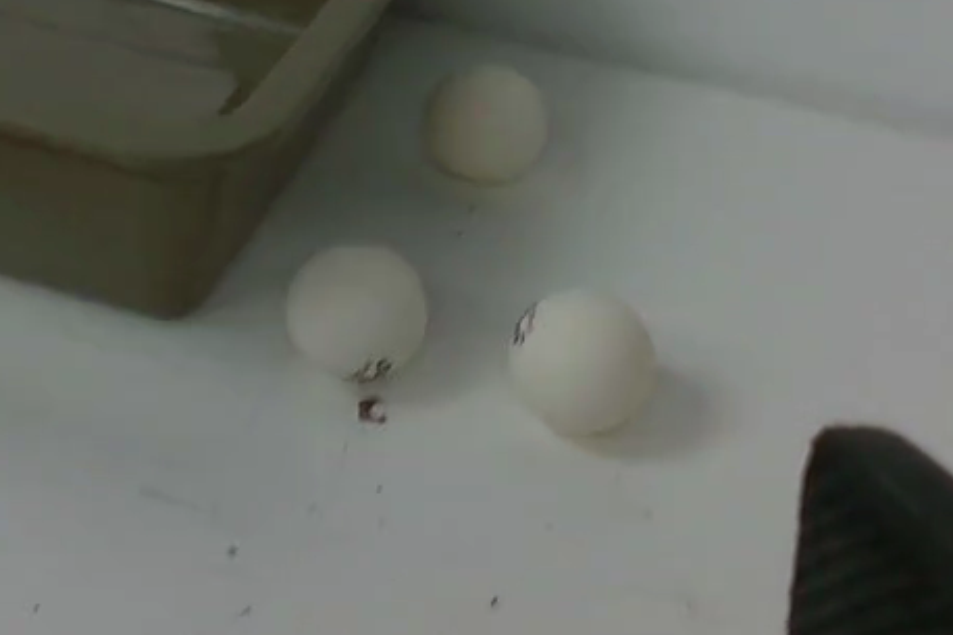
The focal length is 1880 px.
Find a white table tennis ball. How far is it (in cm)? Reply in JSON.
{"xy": [583, 346], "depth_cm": 50.9}
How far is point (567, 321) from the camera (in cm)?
51.3
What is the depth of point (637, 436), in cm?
52.7
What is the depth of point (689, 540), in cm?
49.6
